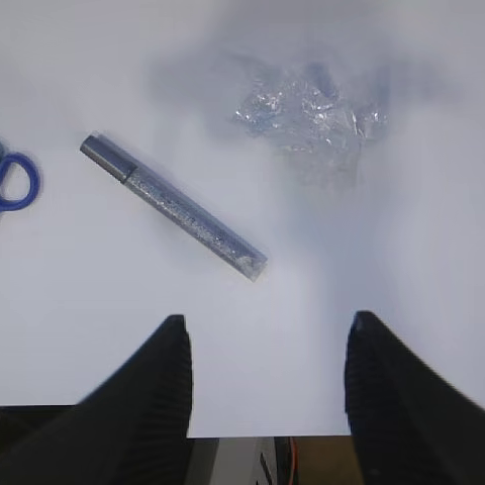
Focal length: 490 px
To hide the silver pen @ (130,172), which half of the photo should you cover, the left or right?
Left
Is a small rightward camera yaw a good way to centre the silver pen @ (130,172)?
No
